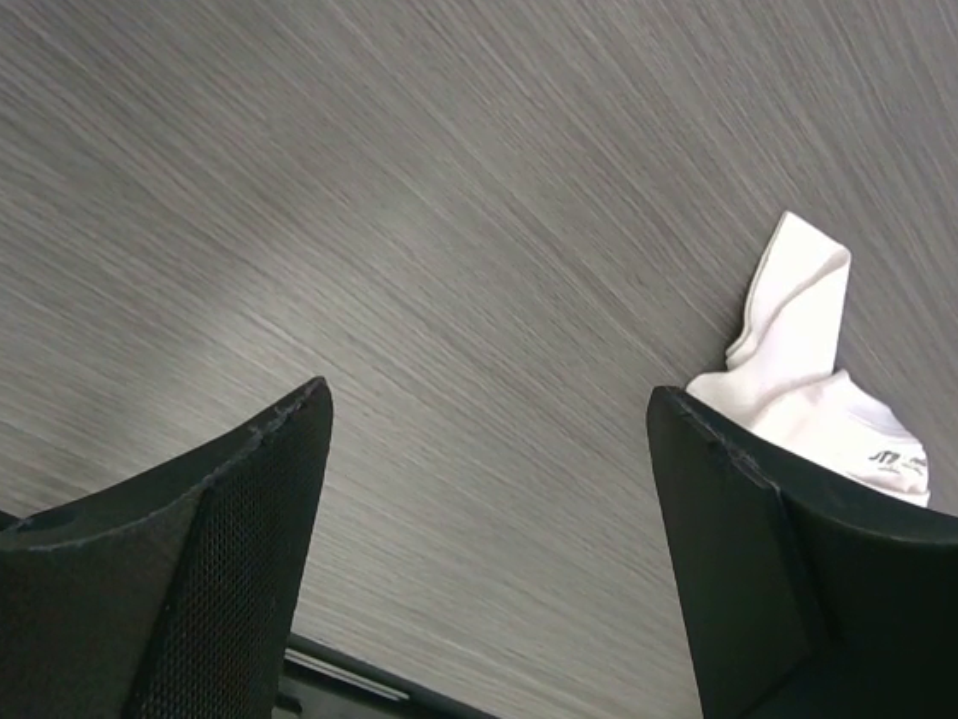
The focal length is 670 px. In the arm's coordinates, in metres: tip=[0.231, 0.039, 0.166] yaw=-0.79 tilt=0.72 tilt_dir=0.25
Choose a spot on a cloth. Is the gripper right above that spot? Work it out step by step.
Cloth: at (779, 386)
Where the gripper would land: (350, 264)
Error right in the image ~ 0.251 m
Error up in the image ~ -0.094 m
Image right, in the arm's axes = (cos(yaw), sin(yaw)) = (cos(-0.79), sin(-0.79)) = (0.704, -0.710)
Image up, in the arm's axes = (-sin(yaw), cos(yaw)) = (0.710, 0.704)
Move = error right * image right + error up * image up = 0.251 * (0.704, -0.710) + (-0.094) * (0.710, 0.704) = (0.110, -0.244) m
Target = tip + move = (0.231, 0.039) + (0.110, -0.244) = (0.341, -0.205) m
Distance to move = sqrt(0.110**2 + (-0.244)**2) = 0.268 m
Lined up (within 0.02 m)? 0.268 >= 0.02, so no
